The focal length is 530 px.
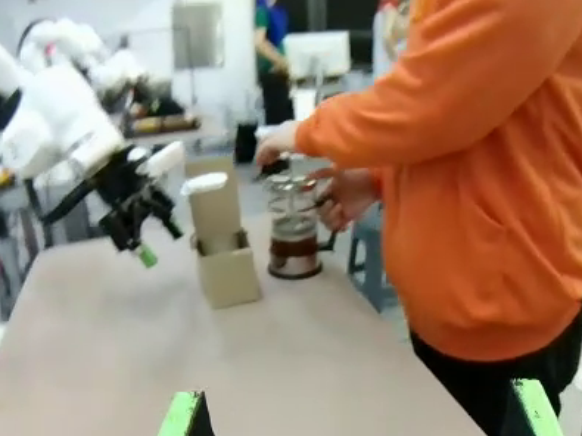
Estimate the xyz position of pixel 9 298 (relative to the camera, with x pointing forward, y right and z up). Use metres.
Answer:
(2.537, -1.488, -0.393)

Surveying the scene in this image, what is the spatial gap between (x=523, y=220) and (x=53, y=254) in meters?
0.972

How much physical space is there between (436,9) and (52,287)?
2.690 feet

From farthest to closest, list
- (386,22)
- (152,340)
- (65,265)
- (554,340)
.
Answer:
(386,22) > (65,265) > (152,340) > (554,340)

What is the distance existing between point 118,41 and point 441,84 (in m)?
6.306

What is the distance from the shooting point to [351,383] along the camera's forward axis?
63.1 centimetres

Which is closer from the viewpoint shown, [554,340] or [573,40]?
[573,40]

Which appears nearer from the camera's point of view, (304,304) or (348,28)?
(304,304)

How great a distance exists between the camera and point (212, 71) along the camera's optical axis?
6.451 m

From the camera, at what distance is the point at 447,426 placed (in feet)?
1.758

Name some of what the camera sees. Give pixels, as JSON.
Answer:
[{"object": "glass jug", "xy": [293, 226]}]

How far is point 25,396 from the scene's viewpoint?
2.088 feet

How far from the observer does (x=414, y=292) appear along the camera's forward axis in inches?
28.83

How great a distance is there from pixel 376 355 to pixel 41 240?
8.767 feet

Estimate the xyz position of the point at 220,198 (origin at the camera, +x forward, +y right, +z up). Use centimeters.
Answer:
(88.2, -11.7, 3.4)

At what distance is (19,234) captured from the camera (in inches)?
101.67

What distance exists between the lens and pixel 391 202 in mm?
810

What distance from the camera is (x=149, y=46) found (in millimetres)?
6176
